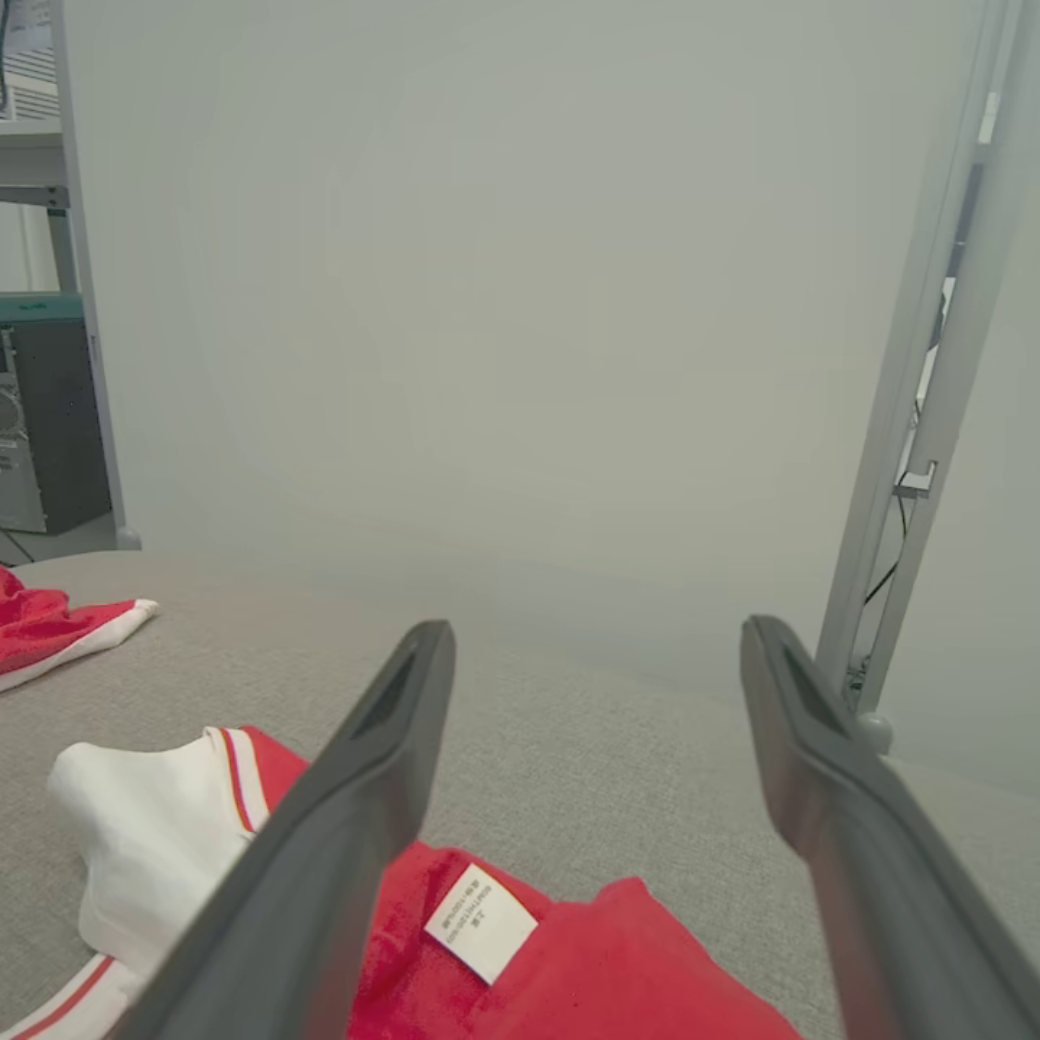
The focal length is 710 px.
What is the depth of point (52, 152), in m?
0.890
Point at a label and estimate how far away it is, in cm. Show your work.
Location: (483, 926)
Endpoints: (447, 896), (516, 951)
Size in the image = √((516 − 447)² + (951 − 896)²) = 88 px
Physical size ≈ 2.8 cm
Depth = focal length × physical size / size in the image = 710 × 2.8 / 88 = 22.6 cm
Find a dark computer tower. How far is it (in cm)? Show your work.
Location: (20, 358)
Endpoints: (8, 323), (39, 532)
Size in the image = √((39 − 8)² + (532 − 323)²) = 211 px
Physical size ≈ 40.0 cm
Depth = focal length × physical size / size in the image = 710 × 40.0 / 211 = 134.6 cm
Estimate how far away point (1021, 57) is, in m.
0.507
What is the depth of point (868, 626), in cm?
68.4
